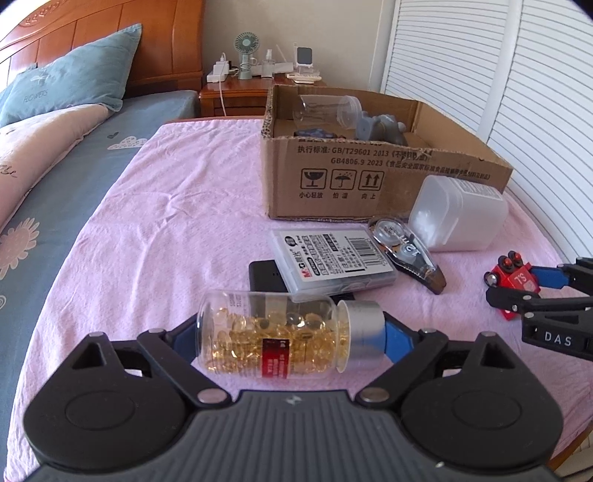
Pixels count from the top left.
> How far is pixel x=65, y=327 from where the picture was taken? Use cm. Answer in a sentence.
Pixel x=65, y=327 appears at a camera distance of 15 cm.
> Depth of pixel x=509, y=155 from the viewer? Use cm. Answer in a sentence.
Along the camera's viewing axis, pixel x=509, y=155 is 48 cm out.
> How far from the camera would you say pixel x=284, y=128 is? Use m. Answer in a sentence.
From the lens, pixel x=284, y=128 is about 0.37 m away.
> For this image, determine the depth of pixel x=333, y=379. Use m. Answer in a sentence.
Measured from the camera, pixel x=333, y=379 is 0.14 m away.
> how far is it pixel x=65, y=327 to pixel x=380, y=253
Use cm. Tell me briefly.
Straight-line distance, pixel x=65, y=327 to pixel x=380, y=253: 25 cm.
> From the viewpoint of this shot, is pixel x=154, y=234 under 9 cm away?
No.
